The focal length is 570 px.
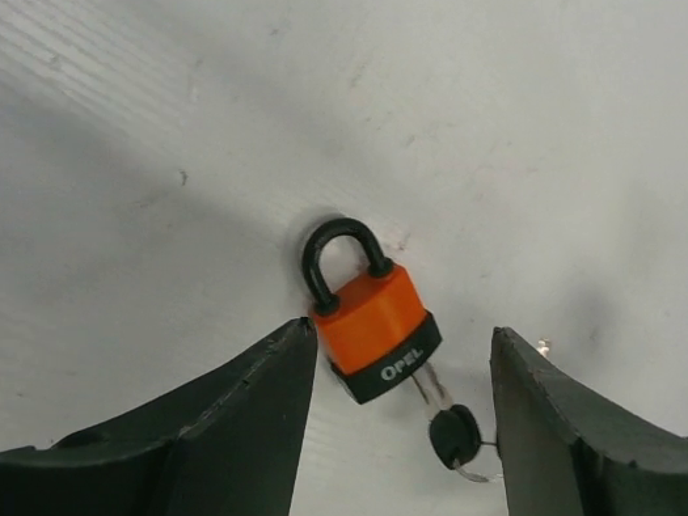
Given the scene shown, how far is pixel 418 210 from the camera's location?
0.796 ft

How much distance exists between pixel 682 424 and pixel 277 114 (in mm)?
517

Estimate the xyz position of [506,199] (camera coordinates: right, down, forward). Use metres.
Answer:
(0.080, -0.029, 0.271)

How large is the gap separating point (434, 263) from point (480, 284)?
0.036 m

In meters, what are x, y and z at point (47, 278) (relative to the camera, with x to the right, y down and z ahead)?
(-0.084, 0.006, 0.174)

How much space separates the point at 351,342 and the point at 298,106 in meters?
0.089

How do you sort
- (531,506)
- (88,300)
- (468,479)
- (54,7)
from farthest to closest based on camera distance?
(468,479), (88,300), (54,7), (531,506)

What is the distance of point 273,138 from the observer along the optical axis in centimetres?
19.8

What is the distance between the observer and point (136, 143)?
176 mm

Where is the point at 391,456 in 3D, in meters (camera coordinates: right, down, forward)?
(0.024, 0.099, 0.281)

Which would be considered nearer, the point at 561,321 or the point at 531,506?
the point at 531,506

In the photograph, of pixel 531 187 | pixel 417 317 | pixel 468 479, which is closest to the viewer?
pixel 417 317

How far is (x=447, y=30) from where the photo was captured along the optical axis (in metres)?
0.223

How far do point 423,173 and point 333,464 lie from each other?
137mm

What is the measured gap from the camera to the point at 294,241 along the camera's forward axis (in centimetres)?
21.4

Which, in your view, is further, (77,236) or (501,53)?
(501,53)

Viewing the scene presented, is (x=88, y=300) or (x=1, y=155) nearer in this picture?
(x=1, y=155)

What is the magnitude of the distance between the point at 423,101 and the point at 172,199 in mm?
105

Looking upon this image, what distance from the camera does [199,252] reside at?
196 mm

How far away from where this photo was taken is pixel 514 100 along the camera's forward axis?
0.833 ft

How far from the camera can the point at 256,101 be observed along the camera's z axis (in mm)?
191

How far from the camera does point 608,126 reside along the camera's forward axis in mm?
300

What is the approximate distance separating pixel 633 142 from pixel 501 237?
0.118m
